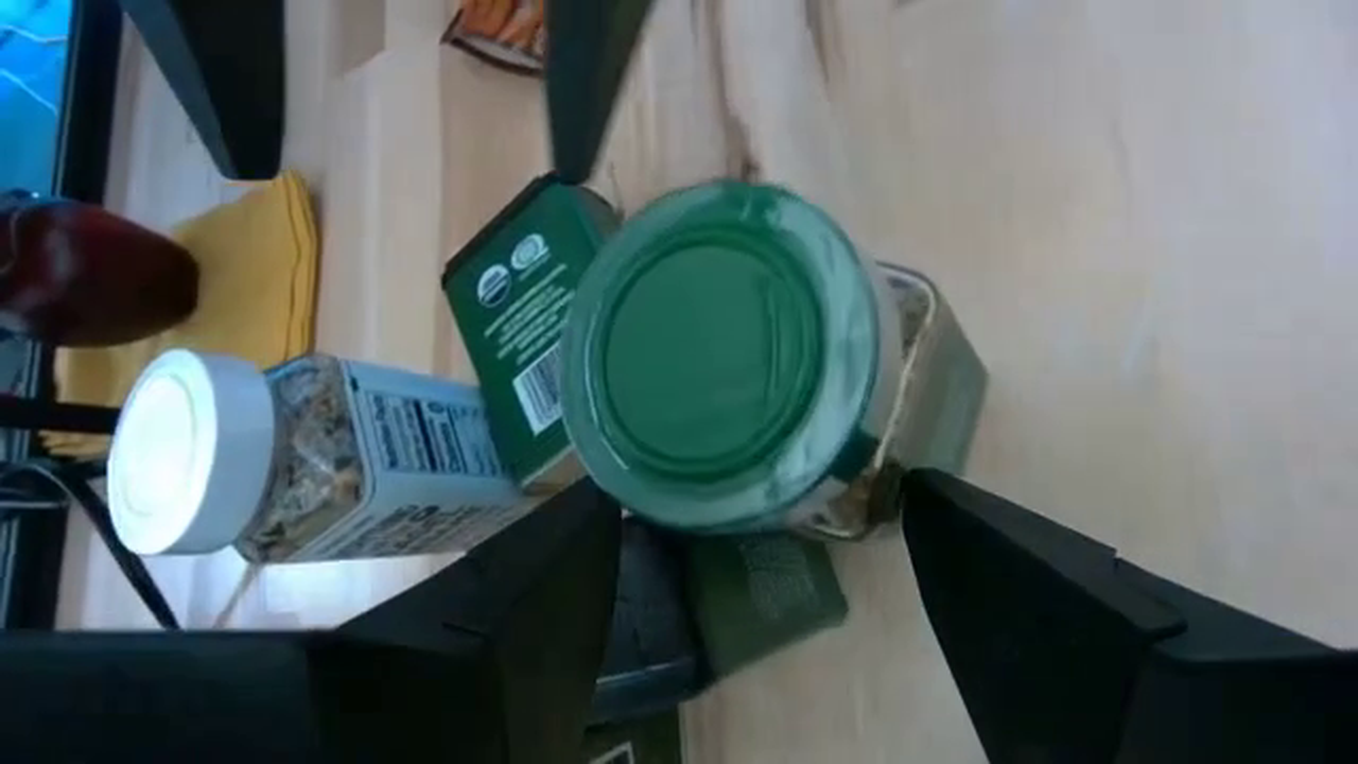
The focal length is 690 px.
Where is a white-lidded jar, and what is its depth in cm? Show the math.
Position in the image: (312, 459)
Opposite edges: (316, 558), (322, 355)
Apparent size = √((322 − 316)² + (558 − 355)²) = 203 px
Real size ≈ 5.0 cm
Distance from the camera = focal length × real size ÷ apparent size = 690 × 5.0 ÷ 203 = 17.0 cm
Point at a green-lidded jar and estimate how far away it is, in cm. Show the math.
Position in the image: (733, 340)
Opposite edges: (729, 532), (734, 184)
Apparent size = √((734 − 729)² + (532 − 184)²) = 348 px
Real size ≈ 4.4 cm
Distance from the camera = focal length × real size ÷ apparent size = 690 × 4.4 ÷ 348 = 8.7 cm
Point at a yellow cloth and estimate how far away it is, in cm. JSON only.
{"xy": [247, 240], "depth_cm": 33.2}
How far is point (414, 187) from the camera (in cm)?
28.7
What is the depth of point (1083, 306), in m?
0.160
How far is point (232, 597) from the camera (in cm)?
30.7
